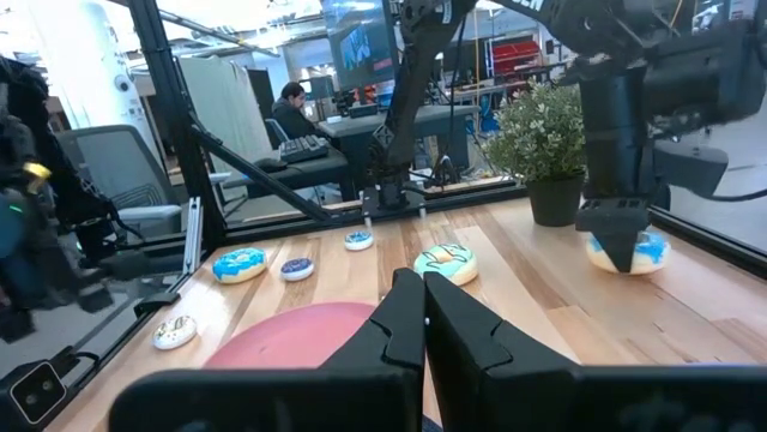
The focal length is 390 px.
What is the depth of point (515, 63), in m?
3.881
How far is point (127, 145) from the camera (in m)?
1.778
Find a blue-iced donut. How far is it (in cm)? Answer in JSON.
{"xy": [237, 265], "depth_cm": 60.6}
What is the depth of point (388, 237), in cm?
68.6
